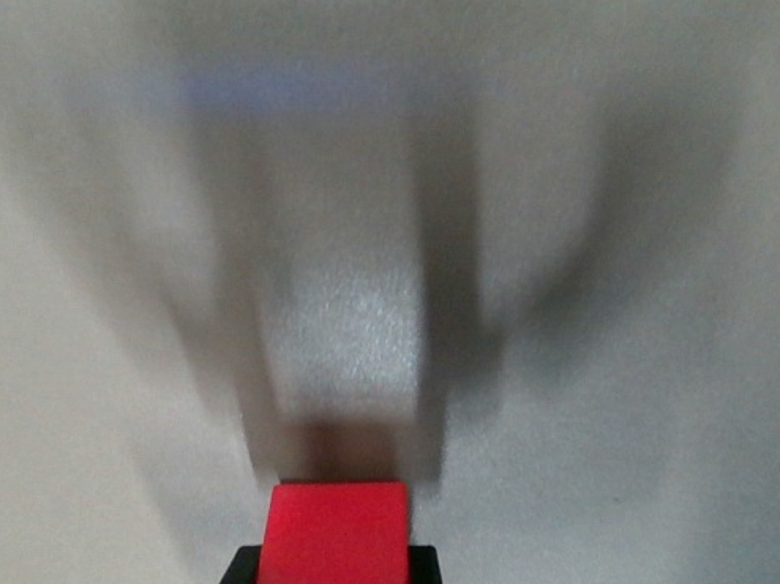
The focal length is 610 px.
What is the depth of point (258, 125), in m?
0.12
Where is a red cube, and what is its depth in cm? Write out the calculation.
Position in the image: (340, 576)
Opposite edges: (256, 580), (409, 580)
Size in pixels = 409 − 256 = 153 px
Actual size ≈ 3.5 cm
Depth = focal length × actual size / size in pixels = 610 × 3.5 / 153 = 14.0 cm
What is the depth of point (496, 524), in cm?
18.1
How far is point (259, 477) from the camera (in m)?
0.17
